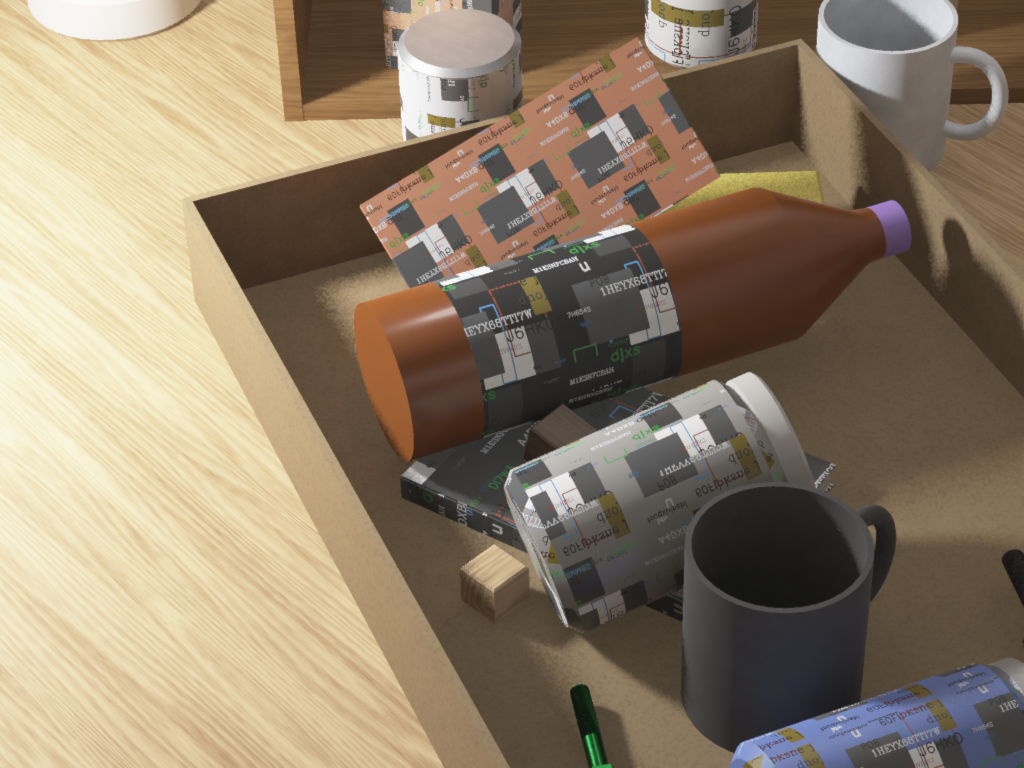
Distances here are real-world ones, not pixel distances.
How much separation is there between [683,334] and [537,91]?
0.341 metres

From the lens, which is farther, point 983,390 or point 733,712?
point 983,390

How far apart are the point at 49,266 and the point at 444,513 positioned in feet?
1.099

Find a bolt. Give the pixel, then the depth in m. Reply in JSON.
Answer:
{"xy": [588, 727], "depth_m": 1.224}

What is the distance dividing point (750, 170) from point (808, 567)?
40.9 centimetres

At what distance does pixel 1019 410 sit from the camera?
1.411 meters

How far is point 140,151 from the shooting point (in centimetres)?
162.8

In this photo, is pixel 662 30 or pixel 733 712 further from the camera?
pixel 662 30

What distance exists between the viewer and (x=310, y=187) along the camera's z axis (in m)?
1.485

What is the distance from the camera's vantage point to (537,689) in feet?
4.132

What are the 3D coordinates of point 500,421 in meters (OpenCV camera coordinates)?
(-0.006, 0.020, 1.344)

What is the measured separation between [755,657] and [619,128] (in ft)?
1.223

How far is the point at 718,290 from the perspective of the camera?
1358 mm

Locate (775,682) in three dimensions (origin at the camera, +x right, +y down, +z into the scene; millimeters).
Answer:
(123, 139, 1186)

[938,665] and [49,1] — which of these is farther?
[49,1]

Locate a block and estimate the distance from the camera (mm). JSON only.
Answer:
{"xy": [495, 584], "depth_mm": 1281}

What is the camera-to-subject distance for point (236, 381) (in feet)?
4.759

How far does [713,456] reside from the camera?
4.061 feet

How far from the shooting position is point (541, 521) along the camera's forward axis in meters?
1.231
